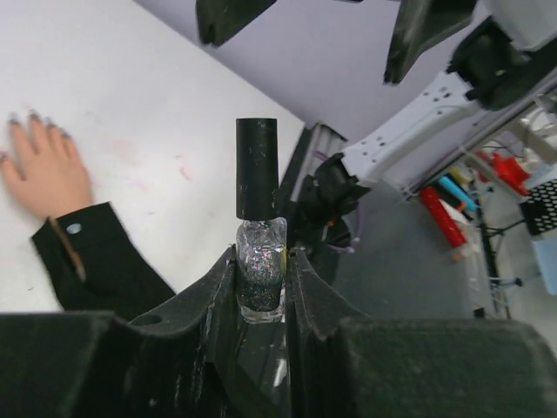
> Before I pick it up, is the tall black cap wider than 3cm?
no
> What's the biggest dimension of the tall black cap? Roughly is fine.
3cm
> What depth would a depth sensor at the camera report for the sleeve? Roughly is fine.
38cm
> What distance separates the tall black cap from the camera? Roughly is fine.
11cm
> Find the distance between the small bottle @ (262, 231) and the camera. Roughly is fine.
12cm
